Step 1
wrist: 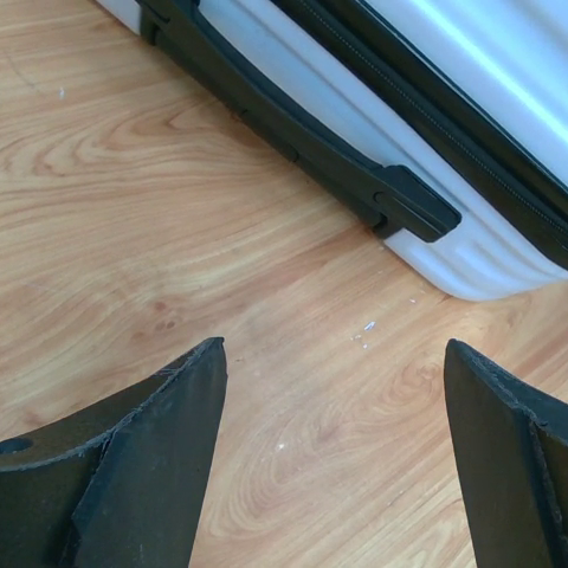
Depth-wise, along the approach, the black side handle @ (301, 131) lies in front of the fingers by 13 centimeters.
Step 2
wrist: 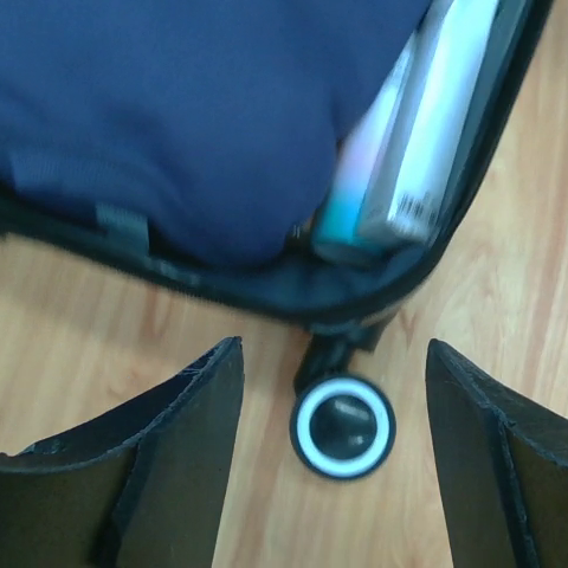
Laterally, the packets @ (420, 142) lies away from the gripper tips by 3 centimeters right.
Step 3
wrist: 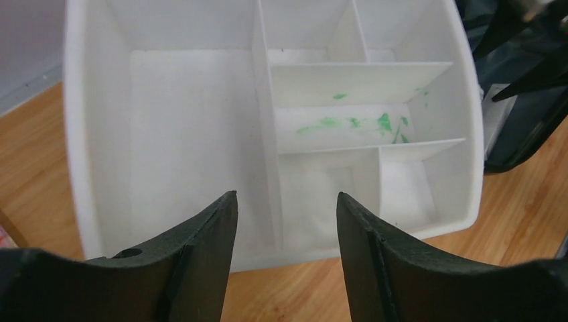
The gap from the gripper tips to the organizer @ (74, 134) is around 10 centimeters.
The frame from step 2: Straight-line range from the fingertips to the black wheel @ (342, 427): 15 centimeters.
